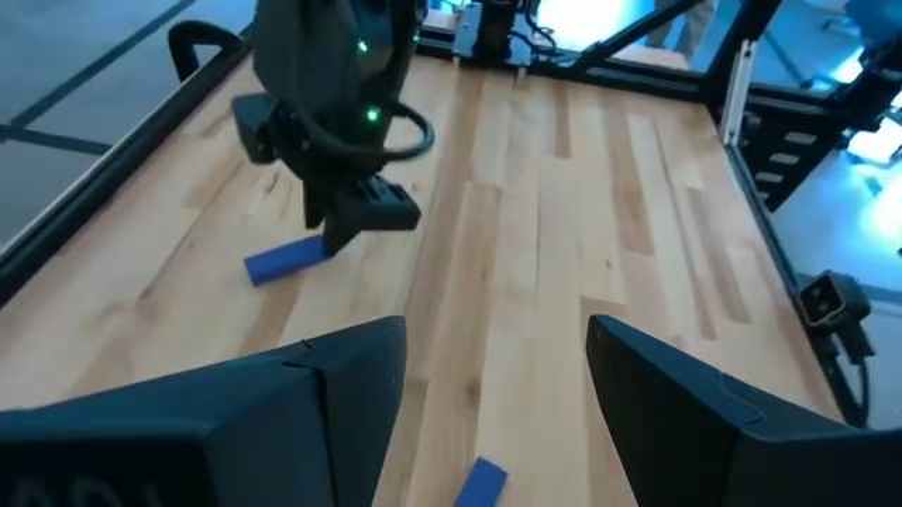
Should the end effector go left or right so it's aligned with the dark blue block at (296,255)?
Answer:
Left
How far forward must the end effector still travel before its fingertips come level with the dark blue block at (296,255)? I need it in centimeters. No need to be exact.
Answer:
31 centimeters
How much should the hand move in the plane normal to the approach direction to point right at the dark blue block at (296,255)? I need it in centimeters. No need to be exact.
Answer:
16 centimeters to the left, 9 centimeters down
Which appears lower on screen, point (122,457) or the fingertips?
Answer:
Point (122,457)
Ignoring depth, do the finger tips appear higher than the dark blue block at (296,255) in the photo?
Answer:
No
